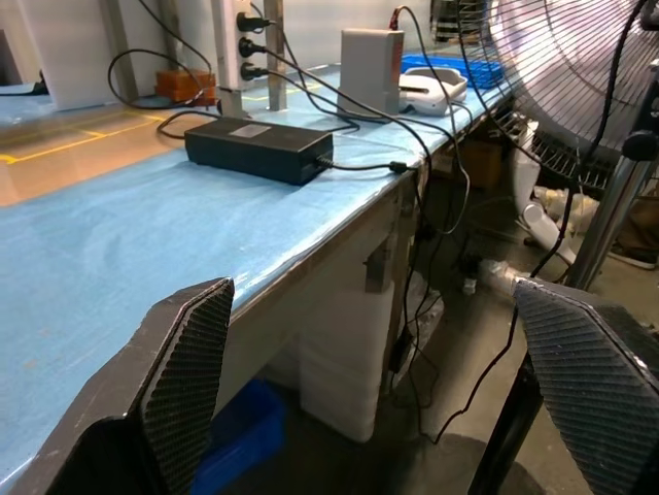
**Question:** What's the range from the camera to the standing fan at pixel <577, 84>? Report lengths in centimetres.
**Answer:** 46.6 centimetres.

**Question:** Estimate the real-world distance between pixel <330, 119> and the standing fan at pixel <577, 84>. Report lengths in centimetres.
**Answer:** 47.7 centimetres.

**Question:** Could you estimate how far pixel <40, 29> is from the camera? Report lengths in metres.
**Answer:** 0.774 metres.

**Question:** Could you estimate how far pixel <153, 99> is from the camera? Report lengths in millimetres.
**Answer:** 934 millimetres.

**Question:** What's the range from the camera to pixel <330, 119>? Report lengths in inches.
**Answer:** 33.2 inches.

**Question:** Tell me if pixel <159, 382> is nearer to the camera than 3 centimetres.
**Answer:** Nope.

